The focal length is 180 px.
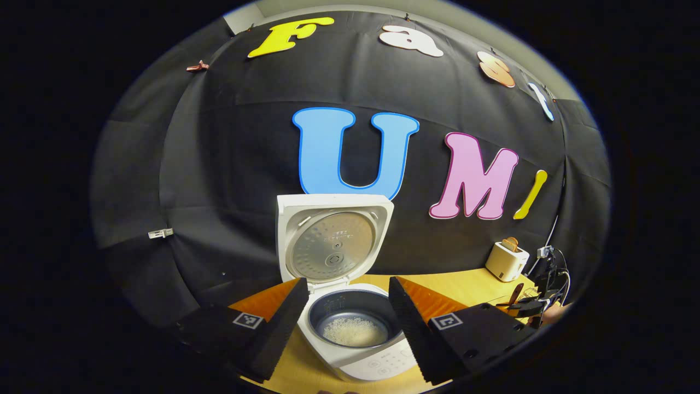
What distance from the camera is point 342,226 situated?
32.4cm

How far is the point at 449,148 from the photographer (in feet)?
1.41

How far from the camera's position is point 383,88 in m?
0.38

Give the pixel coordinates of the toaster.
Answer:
[507, 260]

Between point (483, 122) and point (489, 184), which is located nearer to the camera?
point (483, 122)

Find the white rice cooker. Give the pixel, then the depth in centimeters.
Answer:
(350, 307), 38.2 centimeters

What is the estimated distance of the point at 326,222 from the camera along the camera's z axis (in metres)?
0.30

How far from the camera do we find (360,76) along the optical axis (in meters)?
0.37

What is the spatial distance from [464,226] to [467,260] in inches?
9.21

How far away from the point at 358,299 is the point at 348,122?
1.673 feet

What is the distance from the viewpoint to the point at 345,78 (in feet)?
1.22

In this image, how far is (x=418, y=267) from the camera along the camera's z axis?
619 mm

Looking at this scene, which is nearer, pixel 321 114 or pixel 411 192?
pixel 321 114

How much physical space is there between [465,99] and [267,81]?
2.005ft

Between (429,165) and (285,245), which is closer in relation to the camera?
(285,245)

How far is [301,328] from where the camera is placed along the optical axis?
0.24 metres

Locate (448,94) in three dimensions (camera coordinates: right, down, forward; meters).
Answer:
(0.302, -0.367, 0.374)

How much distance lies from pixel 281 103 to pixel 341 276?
1.776ft

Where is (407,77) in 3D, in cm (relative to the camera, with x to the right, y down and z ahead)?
(16.9, -40.3, 36.7)
